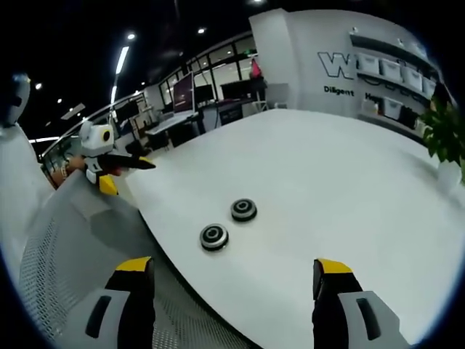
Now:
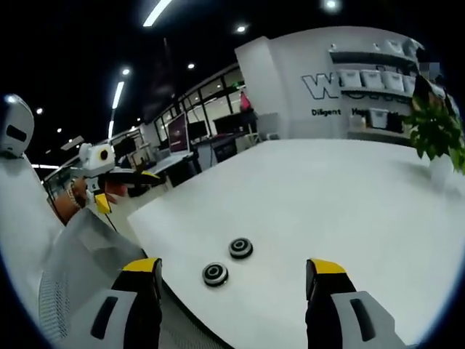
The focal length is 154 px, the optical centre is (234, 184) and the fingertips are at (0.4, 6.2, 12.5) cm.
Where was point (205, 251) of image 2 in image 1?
[205, 214]
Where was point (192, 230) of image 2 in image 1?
[193, 190]
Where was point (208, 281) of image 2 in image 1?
[205, 244]
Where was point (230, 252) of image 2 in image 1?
[232, 214]
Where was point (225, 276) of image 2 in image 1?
[225, 240]
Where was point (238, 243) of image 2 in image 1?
[241, 204]
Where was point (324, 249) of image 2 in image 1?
[328, 231]
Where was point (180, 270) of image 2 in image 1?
[177, 233]
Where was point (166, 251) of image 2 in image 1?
[163, 213]
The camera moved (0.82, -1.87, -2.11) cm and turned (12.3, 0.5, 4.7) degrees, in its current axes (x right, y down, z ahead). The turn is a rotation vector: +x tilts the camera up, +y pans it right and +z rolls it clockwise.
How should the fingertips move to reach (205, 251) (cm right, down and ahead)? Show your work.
Same point in image 1: (205, 214)
Lens distortion: small
Corrected for the turn = (205, 214) rotated by (-12.3, -0.5, -4.7) degrees = (206, 253)
Parallax in y = 253 - 251 = 2 px, too small to triangulate
Depth by eye ≈ 29.0 cm
Right of the camera ≈ -6.0 cm
Down from the camera ≈ 13.9 cm
From the fingertips = (right, down, depth) - fingertips = (-6.0, 13.9, 29.0) - (0.4, 6.2, 12.5) = (-6.4, 7.7, 16.5) cm
Would the fingertips close on that exact spot? no
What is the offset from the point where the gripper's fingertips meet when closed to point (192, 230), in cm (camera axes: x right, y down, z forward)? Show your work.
Same point in image 1: (193, 190)
Lens distortion: small
Corrected for the turn = (193, 190) rotated by (-12.3, -0.5, -4.7) degrees = (192, 228)
Parallax in y = 228 - 230 = -2 px, too small to triangulate
Depth by eye ≈ 36.6 cm
Right of the camera ≈ -10.5 cm
Down from the camera ≈ 11.8 cm
From the fingertips = (right, down, depth) - fingertips = (-10.5, 11.8, 36.6) - (0.4, 6.2, 12.5) = (-10.9, 5.6, 24.1) cm
Would the fingertips close on that exact spot? no
